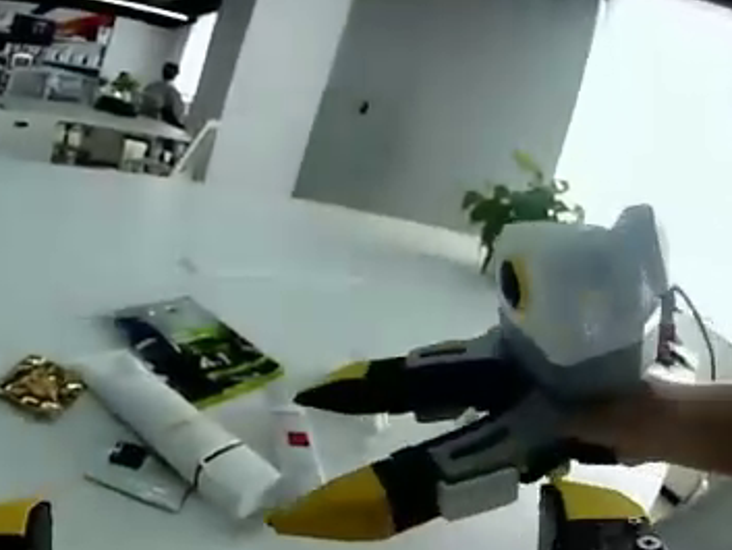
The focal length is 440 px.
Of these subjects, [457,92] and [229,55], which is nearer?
[229,55]

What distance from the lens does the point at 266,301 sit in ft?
1.779

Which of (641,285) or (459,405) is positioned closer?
(641,285)

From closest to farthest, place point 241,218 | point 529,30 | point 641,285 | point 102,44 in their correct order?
1. point 641,285
2. point 241,218
3. point 529,30
4. point 102,44

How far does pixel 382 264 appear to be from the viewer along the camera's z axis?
0.918m

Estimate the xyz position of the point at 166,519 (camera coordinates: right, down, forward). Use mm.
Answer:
(-109, 142, 205)

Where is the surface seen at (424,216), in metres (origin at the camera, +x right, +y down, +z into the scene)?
(0.430, -0.421, 3.176)

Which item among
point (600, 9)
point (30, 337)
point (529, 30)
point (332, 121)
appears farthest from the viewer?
point (332, 121)

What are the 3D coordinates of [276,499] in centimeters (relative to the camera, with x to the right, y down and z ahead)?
(-5.0, 13.5, 23.7)

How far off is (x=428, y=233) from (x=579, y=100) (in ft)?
5.851

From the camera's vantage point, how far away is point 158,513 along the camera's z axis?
0.206 meters

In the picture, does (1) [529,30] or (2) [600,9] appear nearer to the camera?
(2) [600,9]

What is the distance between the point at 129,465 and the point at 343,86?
398.1 centimetres

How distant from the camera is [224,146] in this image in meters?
2.748

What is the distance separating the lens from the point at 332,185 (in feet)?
12.425

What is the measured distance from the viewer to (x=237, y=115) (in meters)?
2.702

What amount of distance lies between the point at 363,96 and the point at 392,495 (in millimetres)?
3802

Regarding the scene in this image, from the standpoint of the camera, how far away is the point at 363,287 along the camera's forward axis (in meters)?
0.727

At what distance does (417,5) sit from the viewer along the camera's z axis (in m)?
3.246

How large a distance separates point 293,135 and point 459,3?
1.755 metres

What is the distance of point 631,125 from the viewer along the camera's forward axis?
7.290 feet

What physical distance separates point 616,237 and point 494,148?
9.515 ft

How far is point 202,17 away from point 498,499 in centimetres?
622.7
